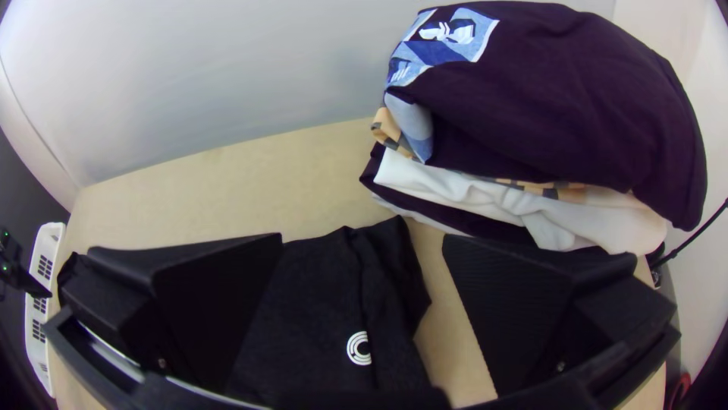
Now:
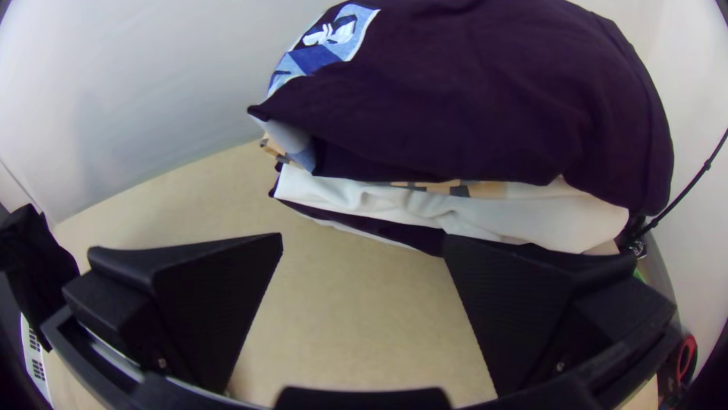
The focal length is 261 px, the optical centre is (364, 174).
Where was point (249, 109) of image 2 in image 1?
[390, 89]
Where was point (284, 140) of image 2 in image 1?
[417, 126]
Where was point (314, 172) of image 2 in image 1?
[427, 161]
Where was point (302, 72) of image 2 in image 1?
[424, 63]
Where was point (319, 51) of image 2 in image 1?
[439, 46]
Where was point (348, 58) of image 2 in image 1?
[474, 60]
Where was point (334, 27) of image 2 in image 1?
[451, 27]
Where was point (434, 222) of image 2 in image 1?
[519, 220]
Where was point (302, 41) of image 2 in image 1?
[418, 33]
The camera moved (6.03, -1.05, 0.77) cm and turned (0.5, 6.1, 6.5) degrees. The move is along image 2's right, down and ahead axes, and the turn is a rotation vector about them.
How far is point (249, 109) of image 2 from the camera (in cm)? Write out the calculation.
Match in image 1: (390, 89)
Lens distortion: too large to triangulate
Estimated depth: about 13.7 cm
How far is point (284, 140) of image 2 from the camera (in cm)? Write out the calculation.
Match in image 1: (417, 126)
Lens distortion: small
Without the rotation = (417, 126) rotated by (-0.5, -6.1, -6.5) degrees = (383, 125)
Disparity in x = 383 - 284 = 99 px
Pixels from centre = 383 - 364 = 19 px
Depth = (focal length * move right - pixels from centre * move ahead) / disparity = (261 * 6.03 - 19 * 0.77) / 99 = (1573.83 - 14.63) / 99 = 1559.2 / 99 = 15.7 cm
